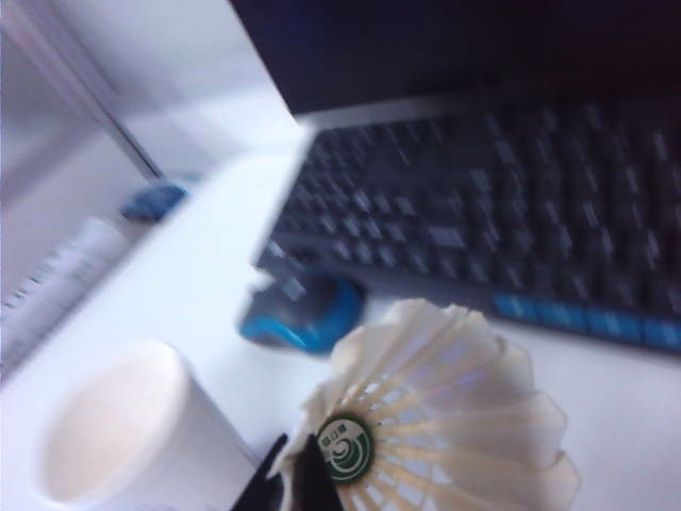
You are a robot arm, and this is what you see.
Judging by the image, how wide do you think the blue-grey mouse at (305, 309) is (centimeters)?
About 4.8 cm.
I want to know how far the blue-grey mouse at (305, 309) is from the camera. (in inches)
About 11.6 in.
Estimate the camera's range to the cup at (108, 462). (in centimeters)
About 20.6 cm.
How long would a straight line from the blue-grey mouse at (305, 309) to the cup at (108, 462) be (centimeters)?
About 12.9 cm.
